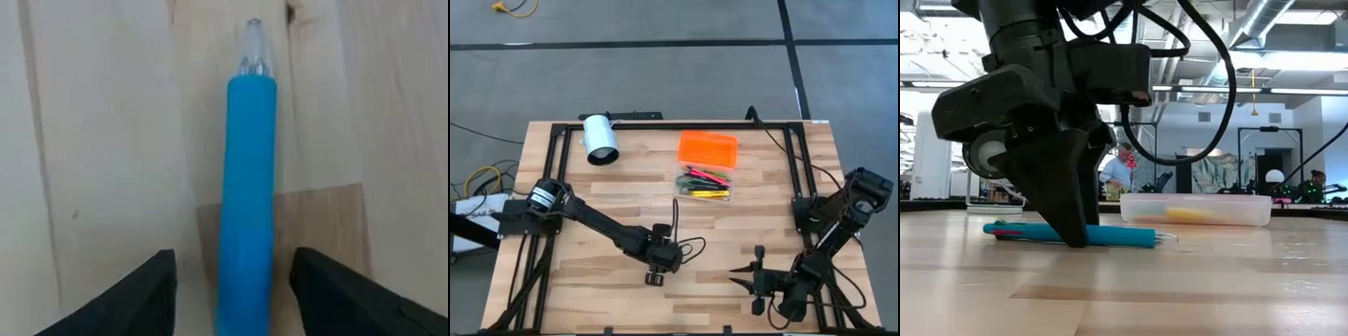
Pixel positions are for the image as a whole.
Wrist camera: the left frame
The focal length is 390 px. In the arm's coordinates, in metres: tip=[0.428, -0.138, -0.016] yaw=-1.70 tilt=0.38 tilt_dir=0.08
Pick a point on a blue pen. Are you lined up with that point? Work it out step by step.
Blue pen: at (248, 208)
Going straight down, the gripper lands at: (241, 267)
Error right in the picture: about 0.002 m
Error up in the picture: about 0.016 m
Picture right, in the arm's axes = (cos(yaw), sin(yaw)) = (cos(-1.70), sin(-1.70)) = (-0.129, -0.992)
Picture up, in the arm's axes = (-sin(yaw), cos(yaw)) = (0.992, -0.129)
Move = error right * picture right + error up * picture up = 0.002 * (-0.129, -0.992) + 0.016 * (0.992, -0.129) = (0.016, -0.004) m
New position = tip + move = (0.428, -0.138) + (0.016, -0.004) = (0.444, -0.142) m
Distance to move = sqrt(0.016^2 + (-0.004)^2) = 0.016 m
Lined up (within 0.02 m)? 0.016 < 0.02, so yes
